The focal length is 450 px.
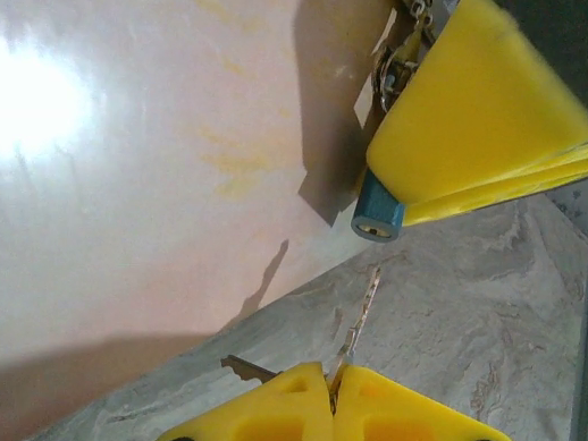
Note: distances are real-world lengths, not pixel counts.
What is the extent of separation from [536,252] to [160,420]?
1.498ft

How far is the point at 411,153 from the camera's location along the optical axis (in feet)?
0.263

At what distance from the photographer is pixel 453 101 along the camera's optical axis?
7.2 centimetres

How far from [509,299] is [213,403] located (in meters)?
0.308

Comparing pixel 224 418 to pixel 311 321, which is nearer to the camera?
pixel 224 418

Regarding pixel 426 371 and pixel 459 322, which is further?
pixel 459 322

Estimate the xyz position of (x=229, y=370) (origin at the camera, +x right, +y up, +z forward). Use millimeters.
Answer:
(-32, -76, 227)

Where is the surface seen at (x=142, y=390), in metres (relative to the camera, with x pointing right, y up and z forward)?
(-0.067, -0.076, 0.200)

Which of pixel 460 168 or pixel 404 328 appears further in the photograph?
pixel 404 328

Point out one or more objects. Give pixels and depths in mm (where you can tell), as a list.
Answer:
- padlock (376,214): 89 mm
- key (363,311)

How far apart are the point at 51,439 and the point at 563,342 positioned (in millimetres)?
427

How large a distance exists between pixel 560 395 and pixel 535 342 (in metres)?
0.046

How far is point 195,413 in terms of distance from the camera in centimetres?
20.6

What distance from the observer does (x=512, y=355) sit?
1.172 ft

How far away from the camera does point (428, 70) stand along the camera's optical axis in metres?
0.073

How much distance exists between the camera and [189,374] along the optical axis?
0.215 m

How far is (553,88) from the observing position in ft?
0.212

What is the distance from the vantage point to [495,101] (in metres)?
0.069
